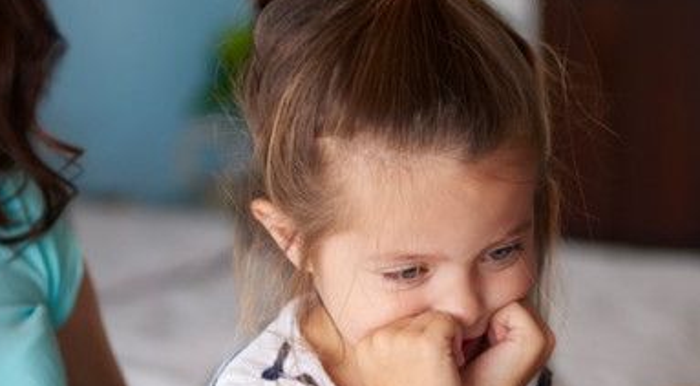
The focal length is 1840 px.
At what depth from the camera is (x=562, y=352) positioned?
2900 mm

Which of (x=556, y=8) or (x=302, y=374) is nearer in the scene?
(x=302, y=374)

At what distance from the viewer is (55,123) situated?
15.8 ft

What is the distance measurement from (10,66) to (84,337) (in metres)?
0.26

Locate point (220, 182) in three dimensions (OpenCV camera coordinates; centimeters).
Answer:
(-10, -1, 141)

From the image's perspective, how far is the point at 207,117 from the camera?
4.80 m

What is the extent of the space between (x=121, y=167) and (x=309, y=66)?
376 cm

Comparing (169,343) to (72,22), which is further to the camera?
(72,22)

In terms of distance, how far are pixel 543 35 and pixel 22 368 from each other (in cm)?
333

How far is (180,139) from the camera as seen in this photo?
16.3 ft

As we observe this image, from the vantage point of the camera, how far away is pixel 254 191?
135cm

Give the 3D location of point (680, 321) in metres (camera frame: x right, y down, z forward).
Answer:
(0.56, 0.22, 3.16)

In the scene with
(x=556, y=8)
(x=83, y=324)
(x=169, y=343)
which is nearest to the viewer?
(x=83, y=324)

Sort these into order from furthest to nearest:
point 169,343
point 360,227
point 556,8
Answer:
point 556,8
point 169,343
point 360,227

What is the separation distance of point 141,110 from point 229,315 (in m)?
1.87

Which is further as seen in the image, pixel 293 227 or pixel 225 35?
pixel 225 35

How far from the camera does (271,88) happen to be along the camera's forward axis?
1.29 m

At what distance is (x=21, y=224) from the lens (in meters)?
1.65

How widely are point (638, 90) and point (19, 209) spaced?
134 inches

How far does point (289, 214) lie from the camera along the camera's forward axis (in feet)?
4.20

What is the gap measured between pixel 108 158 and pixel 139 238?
1.17 m

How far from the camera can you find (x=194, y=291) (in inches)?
131

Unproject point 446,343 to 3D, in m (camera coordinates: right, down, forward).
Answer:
(0.06, 0.10, 1.19)
